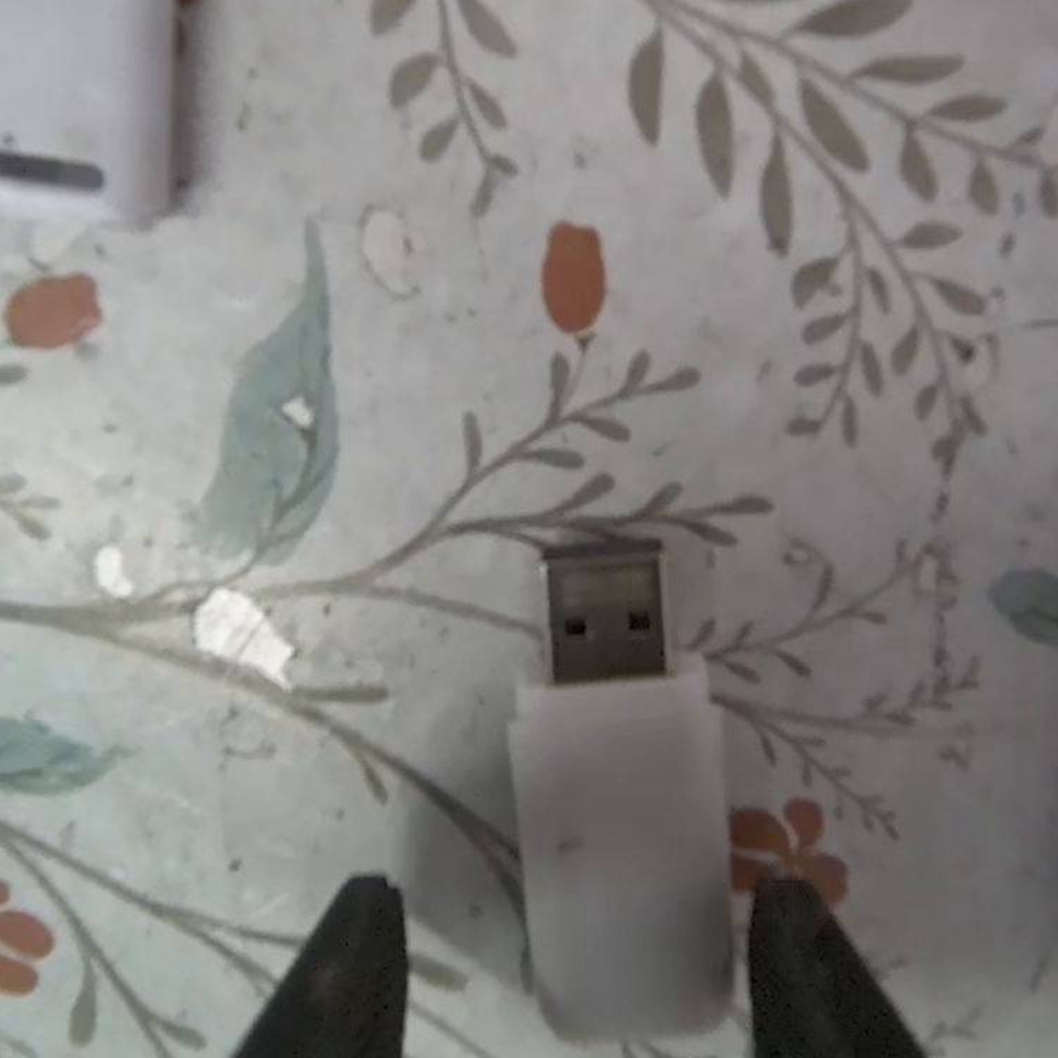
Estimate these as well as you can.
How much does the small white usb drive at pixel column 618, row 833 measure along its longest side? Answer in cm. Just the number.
5.0
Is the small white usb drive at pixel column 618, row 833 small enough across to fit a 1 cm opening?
Nope.
